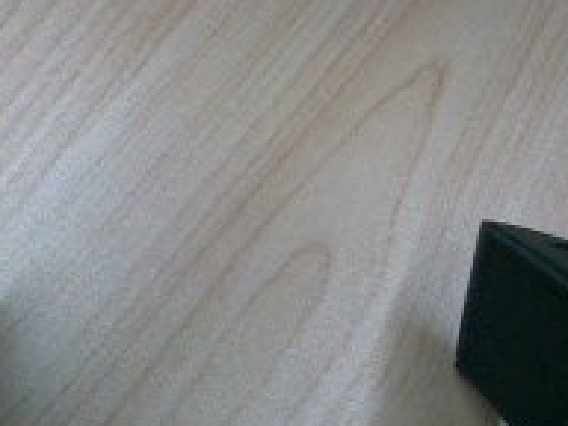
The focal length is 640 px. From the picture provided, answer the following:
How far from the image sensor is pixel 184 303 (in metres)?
0.104

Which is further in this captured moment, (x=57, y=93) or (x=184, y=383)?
(x=57, y=93)

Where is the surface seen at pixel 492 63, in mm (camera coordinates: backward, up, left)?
(-141, 30, -41)

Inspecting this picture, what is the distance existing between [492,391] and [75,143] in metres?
0.080

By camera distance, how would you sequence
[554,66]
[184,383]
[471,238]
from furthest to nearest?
[554,66]
[471,238]
[184,383]

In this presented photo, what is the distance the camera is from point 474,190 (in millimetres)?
124

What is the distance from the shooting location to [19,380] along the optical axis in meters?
0.093

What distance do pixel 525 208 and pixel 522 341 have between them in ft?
0.149

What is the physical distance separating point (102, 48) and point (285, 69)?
0.122 feet

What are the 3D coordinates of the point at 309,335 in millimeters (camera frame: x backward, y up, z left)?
(-105, -20, -4)

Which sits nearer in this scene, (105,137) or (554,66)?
(105,137)

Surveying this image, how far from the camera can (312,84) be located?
13.1 centimetres

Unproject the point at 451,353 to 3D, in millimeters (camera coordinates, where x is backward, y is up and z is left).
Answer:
(-108, -23, -26)

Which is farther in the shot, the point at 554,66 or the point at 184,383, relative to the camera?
the point at 554,66

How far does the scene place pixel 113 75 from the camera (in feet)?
0.409

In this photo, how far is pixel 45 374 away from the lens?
0.094 metres

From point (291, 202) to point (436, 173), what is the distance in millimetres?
28

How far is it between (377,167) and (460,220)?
0.017 metres

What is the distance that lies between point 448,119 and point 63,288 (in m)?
0.079

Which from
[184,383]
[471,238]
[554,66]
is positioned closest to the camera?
[184,383]

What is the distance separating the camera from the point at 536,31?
0.147 meters

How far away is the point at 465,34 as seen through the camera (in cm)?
14.4

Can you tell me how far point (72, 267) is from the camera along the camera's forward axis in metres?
0.104
